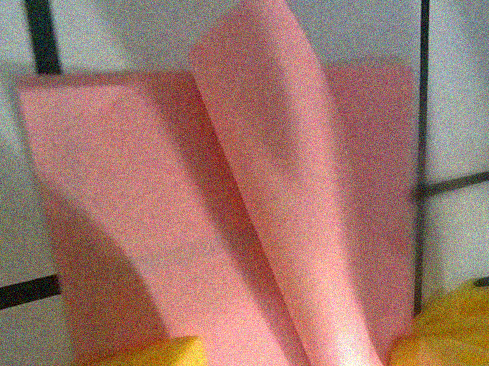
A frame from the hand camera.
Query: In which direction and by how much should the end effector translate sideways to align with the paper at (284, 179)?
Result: left by 5 millimeters
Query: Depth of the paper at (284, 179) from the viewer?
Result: about 89 millimeters
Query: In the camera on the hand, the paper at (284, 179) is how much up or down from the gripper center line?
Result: up by 37 millimeters
